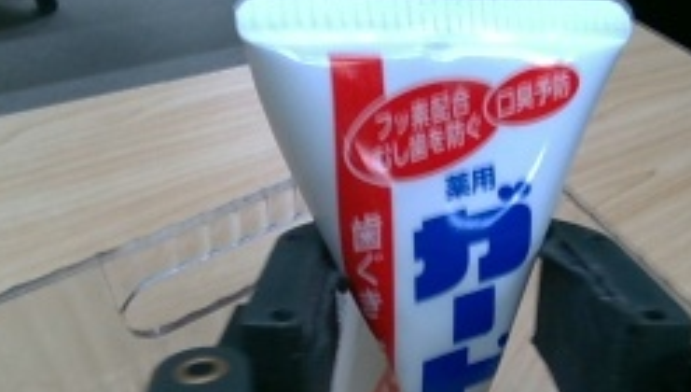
Relative to the camera, the spot at pixel (367, 309) sits at a depth of 3.4 in.
Of the spot at pixel (216, 161) and the spot at pixel (118, 54), the one in front from the camera's view is the spot at pixel (216, 161).
When the spot at pixel (74, 147) and the spot at pixel (152, 71) are compared by distance to the camera, the closer is the spot at pixel (74, 147).
Relative to the camera, the spot at pixel (104, 376) sits at a depth of 8.2 in.
